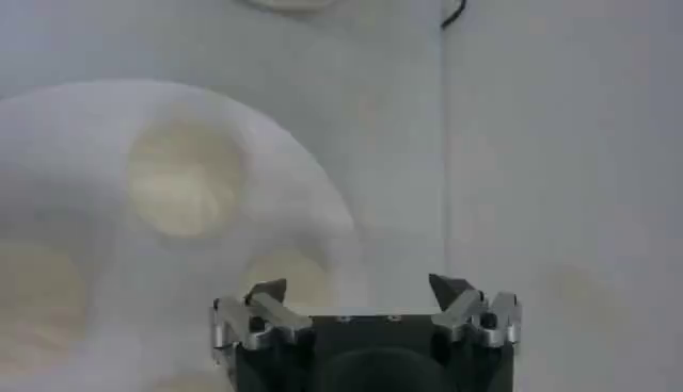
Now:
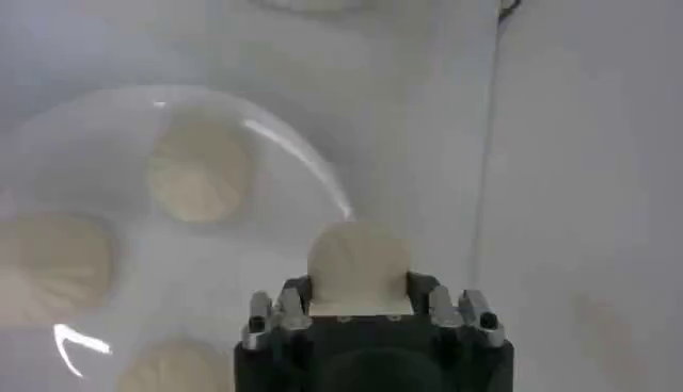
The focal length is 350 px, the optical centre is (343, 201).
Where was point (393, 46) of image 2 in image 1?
[360, 47]
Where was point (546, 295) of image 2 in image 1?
[522, 268]
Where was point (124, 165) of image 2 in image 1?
[97, 174]
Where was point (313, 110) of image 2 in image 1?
[295, 109]
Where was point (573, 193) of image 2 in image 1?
[535, 176]
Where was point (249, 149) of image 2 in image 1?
[240, 150]
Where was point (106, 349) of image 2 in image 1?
out of view
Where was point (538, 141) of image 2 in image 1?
[495, 133]
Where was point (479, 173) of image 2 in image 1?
[443, 166]
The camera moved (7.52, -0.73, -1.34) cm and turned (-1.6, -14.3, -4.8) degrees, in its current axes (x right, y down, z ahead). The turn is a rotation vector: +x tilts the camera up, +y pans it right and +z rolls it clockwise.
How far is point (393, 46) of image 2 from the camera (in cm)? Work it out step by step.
Same point in image 1: (360, 47)
Lens distortion: small
With the camera's turn undone = (360, 47) rotated by (1.6, 14.3, 4.8) degrees = (466, 33)
Shift in x = 466 - 393 = 73 px
Pixels from centre = 466 - 343 = 123 px
Depth = (focal length * move right - pixels from centre * move ahead) / shift = (350 * 7.52 - 123 * (-1.34)) / 73 = (2632 - (-164.82)) / 73 = 2796.82 / 73 = 38.3 cm
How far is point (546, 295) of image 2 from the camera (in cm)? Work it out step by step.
Same point in image 1: (522, 268)
Lens distortion: small
With the camera's turn undone = (522, 268) rotated by (1.6, 14.3, 4.8) degrees = (642, 291)
Shift in x = 642 - 546 = 96 px
Pixels from centre = 642 - 343 = 299 px
Depth = (focal length * move right - pixels from centre * move ahead) / shift = (350 * 7.52 - 299 * (-1.34)) / 96 = (2632 - (-400.66)) / 96 = 3032.66 / 96 = 31.6 cm
